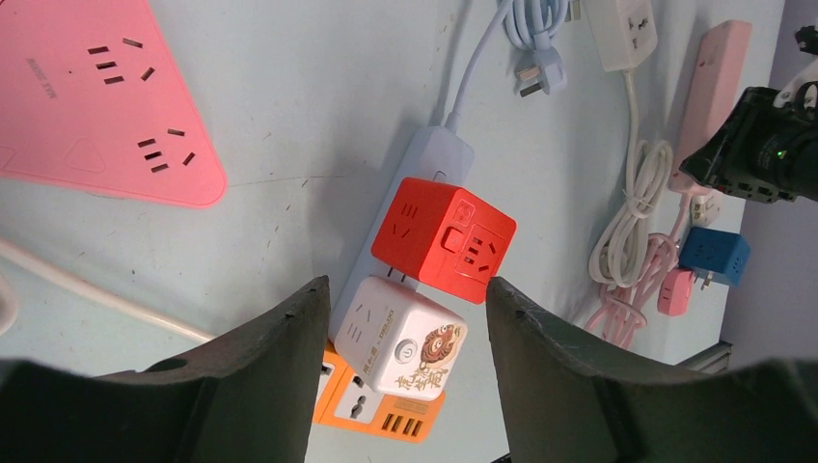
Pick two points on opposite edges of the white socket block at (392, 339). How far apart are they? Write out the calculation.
Physical size ≈ 7.6 cm
Opposite edges: (344, 318), (451, 366)
Size in the image = √((451 - 344)² + (366 - 318)²) = 117 px
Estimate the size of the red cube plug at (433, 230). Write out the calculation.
Physical size ≈ 8.0 cm
Opposite edges: (388, 210), (501, 262)
Size in the image = √((501 - 388)² + (262 - 210)²) = 124 px
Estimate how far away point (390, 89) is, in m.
0.296
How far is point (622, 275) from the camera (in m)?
0.450
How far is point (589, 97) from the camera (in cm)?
41.4
